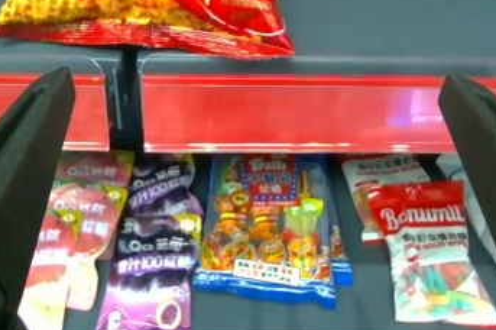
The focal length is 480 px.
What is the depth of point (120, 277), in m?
0.57
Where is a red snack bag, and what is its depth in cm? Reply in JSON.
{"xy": [417, 209], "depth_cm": 63.9}
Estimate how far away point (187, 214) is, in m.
0.62
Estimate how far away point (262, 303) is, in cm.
57.0
